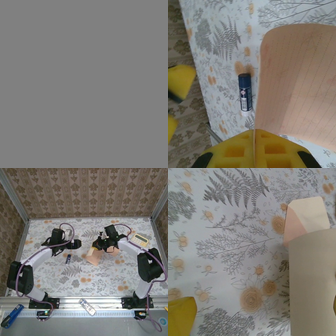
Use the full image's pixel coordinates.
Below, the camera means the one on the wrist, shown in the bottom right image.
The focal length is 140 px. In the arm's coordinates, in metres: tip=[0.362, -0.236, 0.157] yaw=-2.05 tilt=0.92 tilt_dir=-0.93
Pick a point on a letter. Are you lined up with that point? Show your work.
Letter: at (319, 287)
Spot straight below the gripper: (219, 302)
Offset right in the picture: about 0.095 m
Offset up in the picture: about 0.016 m
Picture right, in the arm's axes = (cos(yaw), sin(yaw)) = (cos(-2.05), sin(-2.05)) = (-0.461, -0.887)
Picture up, in the arm's axes = (-sin(yaw), cos(yaw)) = (0.887, -0.461)
Move = offset right * picture right + offset up * picture up = 0.095 * (-0.461, -0.887) + 0.016 * (0.887, -0.461) = (-0.030, -0.092) m
Target = tip + move = (0.362, -0.236) + (-0.030, -0.092) = (0.332, -0.328) m
Length of the move = sqrt((-0.030)^2 + (-0.092)^2) = 0.097 m
Lined up (within 0.02 m)? 0.097 >= 0.02, so no
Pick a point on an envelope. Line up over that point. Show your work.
Envelope: at (303, 218)
Spot straight below the gripper: (219, 302)
Offset right in the picture: about 0.199 m
Offset up in the picture: about 0.203 m
Picture right, in the arm's axes = (cos(yaw), sin(yaw)) = (cos(-2.05), sin(-2.05)) = (-0.461, -0.887)
Picture up, in the arm's axes = (-sin(yaw), cos(yaw)) = (0.887, -0.461)
Move = offset right * picture right + offset up * picture up = 0.199 * (-0.461, -0.887) + 0.203 * (0.887, -0.461) = (0.088, -0.270) m
Target = tip + move = (0.362, -0.236) + (0.088, -0.270) = (0.450, -0.506) m
Length of the move = sqrt(0.088^2 + (-0.270)^2) = 0.284 m
Lined up before the move (within 0.02 m)? 0.284 >= 0.02, so no
